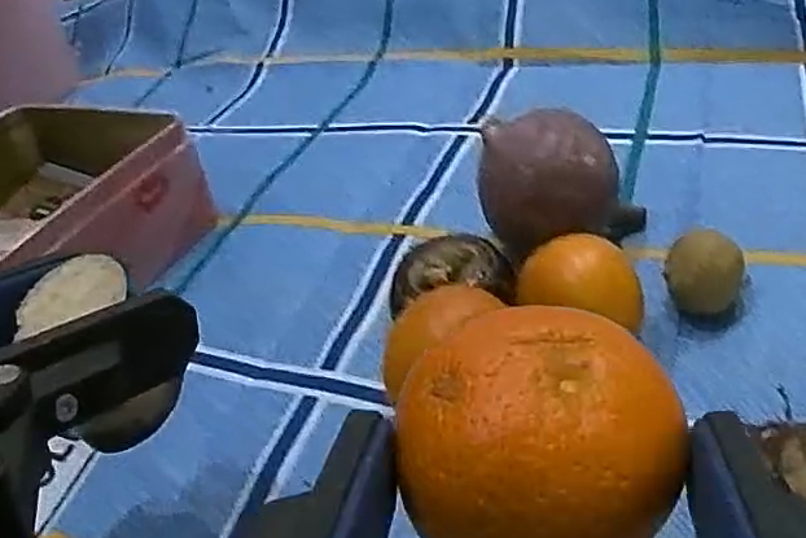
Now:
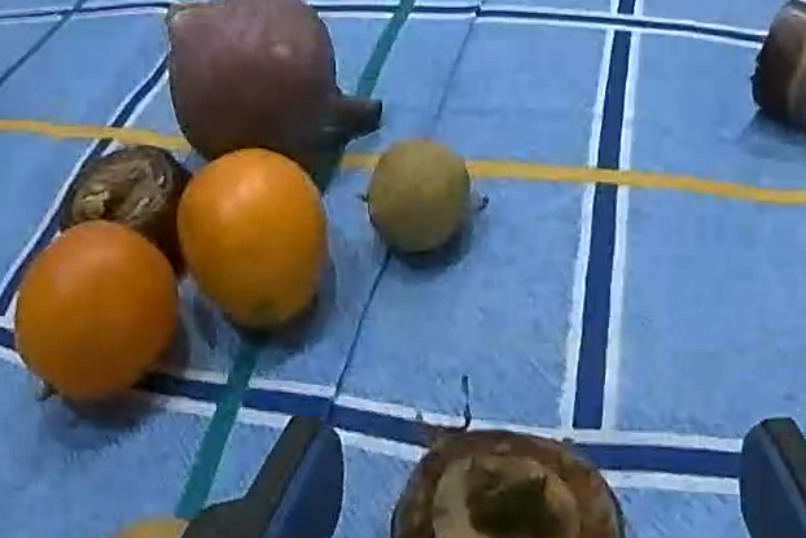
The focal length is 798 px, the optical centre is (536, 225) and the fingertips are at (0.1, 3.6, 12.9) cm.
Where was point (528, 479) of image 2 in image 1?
out of view
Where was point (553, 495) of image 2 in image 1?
out of view
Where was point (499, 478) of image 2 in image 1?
out of view
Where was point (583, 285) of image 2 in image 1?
out of view
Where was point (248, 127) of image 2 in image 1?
[561, 219]
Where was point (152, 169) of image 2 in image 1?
[477, 250]
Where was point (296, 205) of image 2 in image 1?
[625, 274]
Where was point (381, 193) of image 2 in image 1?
[680, 270]
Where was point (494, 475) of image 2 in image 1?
out of view
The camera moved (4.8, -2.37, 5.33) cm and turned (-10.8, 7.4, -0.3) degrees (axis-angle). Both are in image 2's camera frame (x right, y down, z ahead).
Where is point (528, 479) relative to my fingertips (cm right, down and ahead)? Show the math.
Same point in image 1: out of view, so can't triangulate
Estimated depth ≈ 11.8 cm
Right of the camera = (x - centre x) * depth / focal length = (528 - 536) * 11.8 / 798 = -0.1 cm
Down from the camera = (y - centre y) * depth / focal length = (479 - 225) * 11.8 / 798 = 3.8 cm
From the fingertips = (right, down, depth) - fingertips = (-0.1, 3.8, 11.8) - (0.1, 3.6, 12.9) = (-0.2, 0.2, -1.1) cm
If I closed now, would that point be between the fingertips? yes
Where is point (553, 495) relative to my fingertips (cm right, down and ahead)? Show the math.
Same point in image 1: out of view, so can't triangulate
Estimated depth ≈ 11.7 cm
Right of the camera ≈ 0.3 cm
Down from the camera ≈ 4.1 cm
From the fingertips = (right, down, depth) - fingertips = (0.3, 4.1, 11.7) - (0.1, 3.6, 12.9) = (0.2, 0.5, -1.2) cm
If I closed now, would that point be between the fingertips? yes
